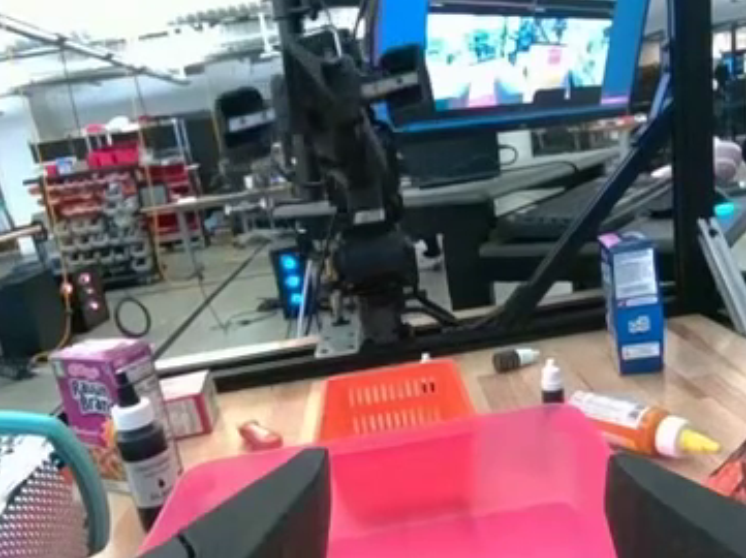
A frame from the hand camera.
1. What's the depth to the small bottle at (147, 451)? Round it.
0.47 metres
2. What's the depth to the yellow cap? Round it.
0.44 metres
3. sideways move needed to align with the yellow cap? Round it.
0.18 metres right
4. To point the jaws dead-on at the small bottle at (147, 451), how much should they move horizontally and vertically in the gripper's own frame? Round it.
0.20 metres left and 0.17 metres down
